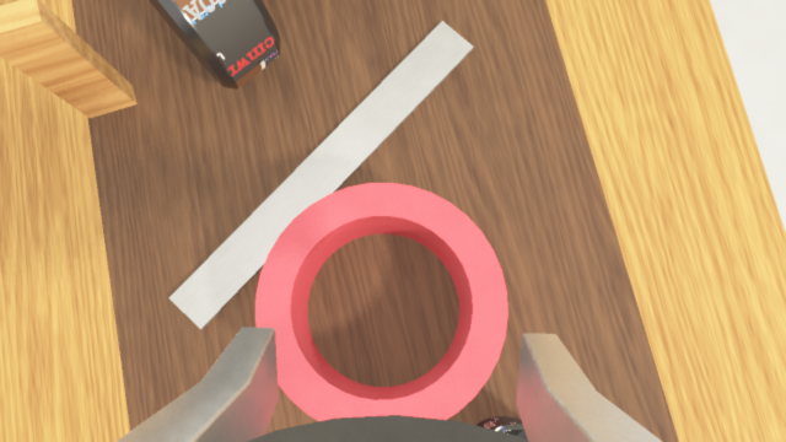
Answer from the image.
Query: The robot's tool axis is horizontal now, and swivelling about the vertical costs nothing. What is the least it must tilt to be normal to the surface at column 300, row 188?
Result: 90°.
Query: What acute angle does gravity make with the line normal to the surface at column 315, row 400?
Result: 0°.
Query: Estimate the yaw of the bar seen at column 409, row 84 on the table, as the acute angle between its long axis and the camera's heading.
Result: 42°.
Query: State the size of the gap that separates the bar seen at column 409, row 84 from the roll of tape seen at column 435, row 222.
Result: 6mm.
